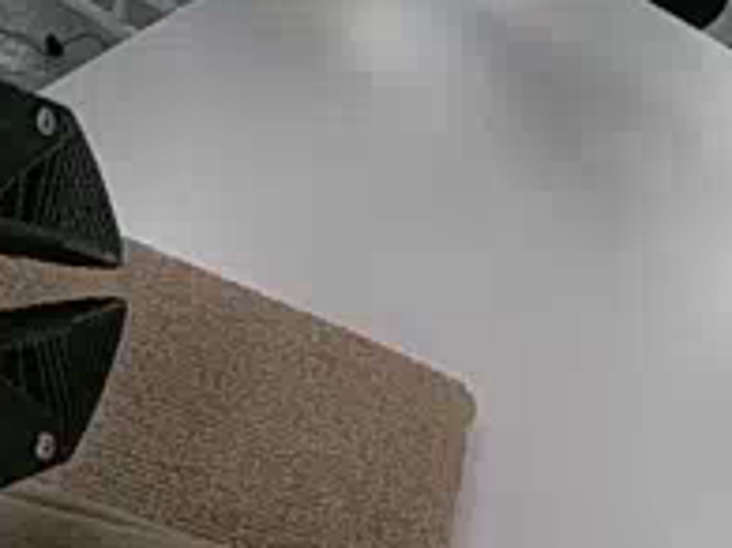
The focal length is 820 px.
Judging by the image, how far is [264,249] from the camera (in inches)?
12.96

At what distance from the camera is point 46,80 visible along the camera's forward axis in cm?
161.3

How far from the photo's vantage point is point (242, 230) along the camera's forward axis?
0.332 metres

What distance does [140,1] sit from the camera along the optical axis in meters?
1.608

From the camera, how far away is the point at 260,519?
23.7cm

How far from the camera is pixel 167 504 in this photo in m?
0.232

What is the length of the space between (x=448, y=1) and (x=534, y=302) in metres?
0.279

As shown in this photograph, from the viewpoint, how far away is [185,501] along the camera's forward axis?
0.235 meters

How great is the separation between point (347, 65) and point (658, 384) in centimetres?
23.7

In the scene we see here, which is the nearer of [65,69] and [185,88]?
[185,88]

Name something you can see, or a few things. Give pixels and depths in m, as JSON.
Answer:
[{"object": "towel", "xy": [287, 411], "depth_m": 0.267}]

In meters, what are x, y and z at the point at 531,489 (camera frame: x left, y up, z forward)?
(-0.060, -0.079, 0.294)

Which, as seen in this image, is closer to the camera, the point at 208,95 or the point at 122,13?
the point at 208,95

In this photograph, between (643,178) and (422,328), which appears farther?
(643,178)

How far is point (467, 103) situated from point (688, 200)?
151mm

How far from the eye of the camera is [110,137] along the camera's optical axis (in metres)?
0.343

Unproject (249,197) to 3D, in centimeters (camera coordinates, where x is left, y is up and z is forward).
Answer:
(4.9, 3.3, 34.8)

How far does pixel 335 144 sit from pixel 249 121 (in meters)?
0.043
